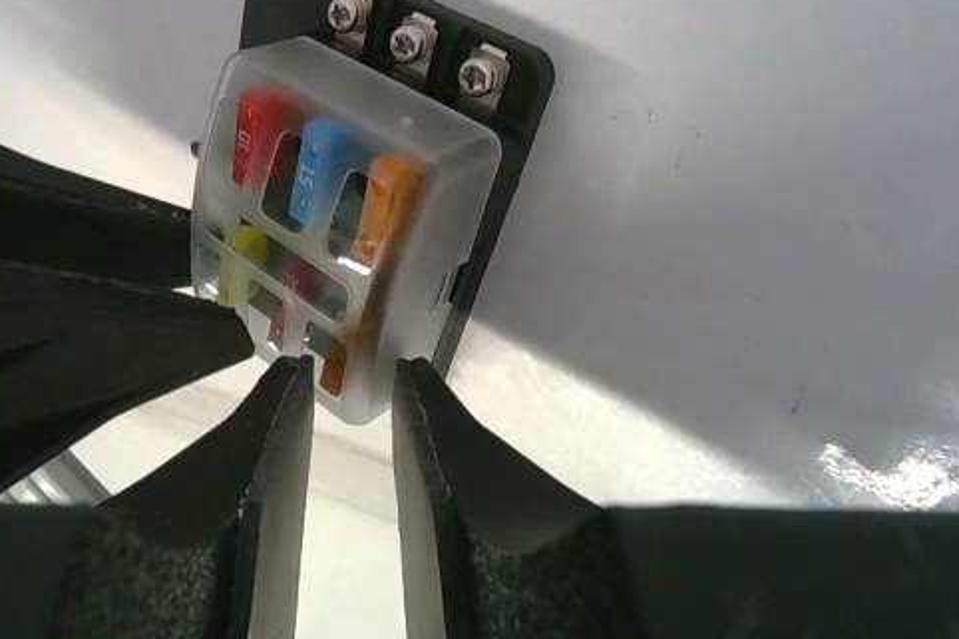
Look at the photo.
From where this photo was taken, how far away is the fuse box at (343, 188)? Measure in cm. 13.5 cm
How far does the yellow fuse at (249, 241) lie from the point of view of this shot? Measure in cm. 15.3 cm
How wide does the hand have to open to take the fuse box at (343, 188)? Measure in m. 0.055 m
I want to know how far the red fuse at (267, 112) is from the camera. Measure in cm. 14.1 cm
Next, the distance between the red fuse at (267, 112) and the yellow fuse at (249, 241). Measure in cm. 2.6 cm
